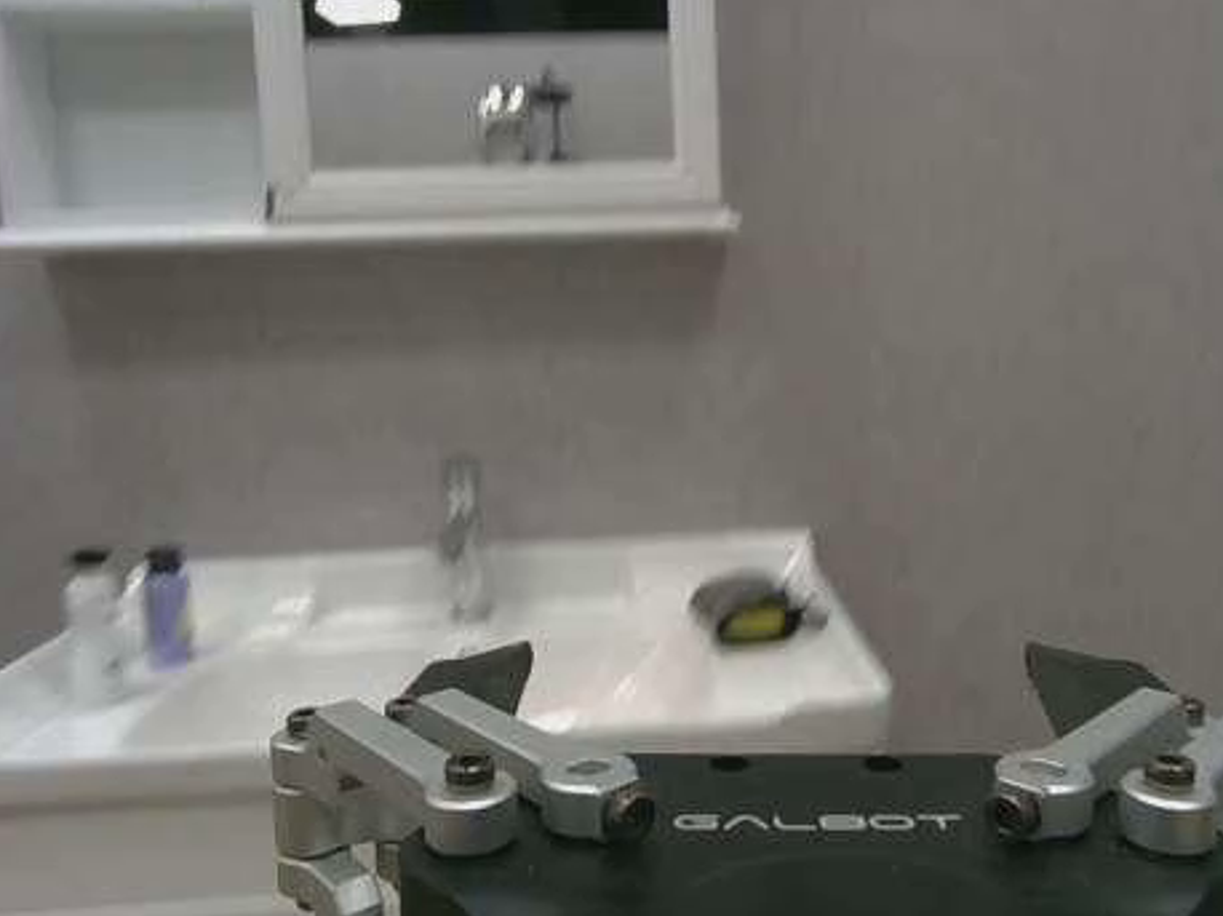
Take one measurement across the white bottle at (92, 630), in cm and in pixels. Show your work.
Actual size ≈ 14.7 cm
Edge pixels: (89, 551), (95, 706)
Size in the image = √((95 - 89)² + (706 - 551)²) = 155 px
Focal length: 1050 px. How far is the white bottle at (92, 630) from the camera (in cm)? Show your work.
Distance = focal length · actual size / size in the image = 1050 · 14.7 / 155 = 99.6 cm
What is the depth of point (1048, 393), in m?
1.303
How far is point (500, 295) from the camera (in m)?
1.230
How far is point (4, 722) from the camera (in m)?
0.900
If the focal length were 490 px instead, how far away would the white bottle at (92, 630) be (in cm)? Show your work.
Distance = focal length · actual size / size in the image = 490 · 14.7 / 155 = 46.5 cm
